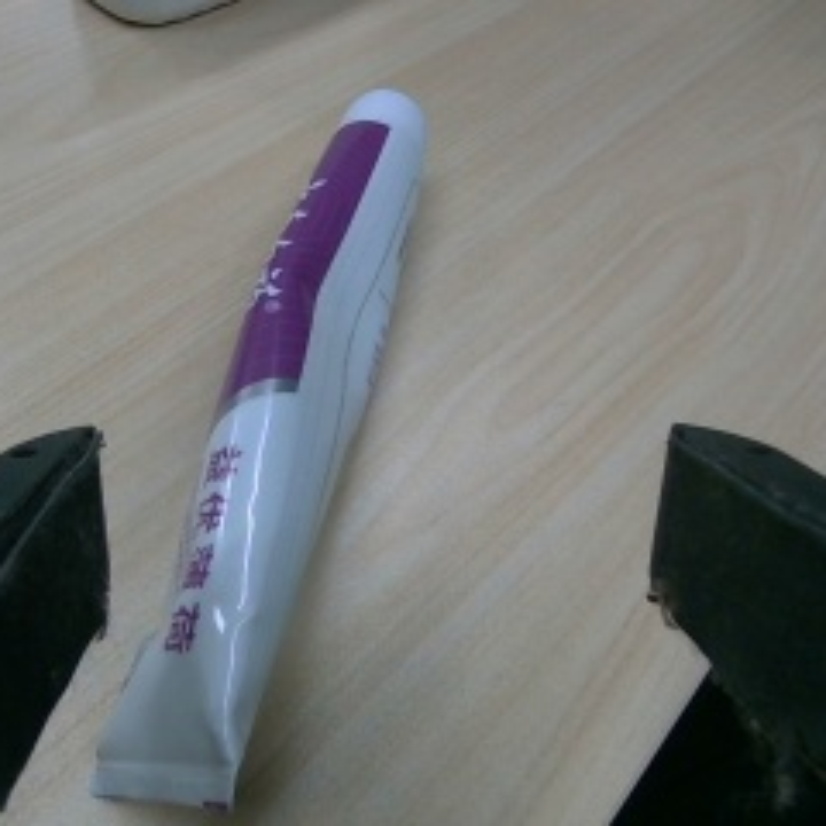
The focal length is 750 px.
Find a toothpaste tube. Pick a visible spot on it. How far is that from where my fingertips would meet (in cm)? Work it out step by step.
Where the fingertips would meet: at (391, 455), depth: about 11.2 cm
Toothpaste tube: at (314, 325), depth: about 16.3 cm
Ahead = object depth - fingertip depth = 16.3 - 11.2 = 5.1 cm
Right of the fingertips: about -1.2 cm
Down from the fingertips: about -2.5 cm
Straight-line distance = sqrt(ahead^2 + right^2 + down^2) = sqrt(5.1^2 + (-1.2)^2 + (-2.5)^2) = 5.8 cm
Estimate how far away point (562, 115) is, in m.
0.267
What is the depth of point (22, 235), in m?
0.217
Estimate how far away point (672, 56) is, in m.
0.296
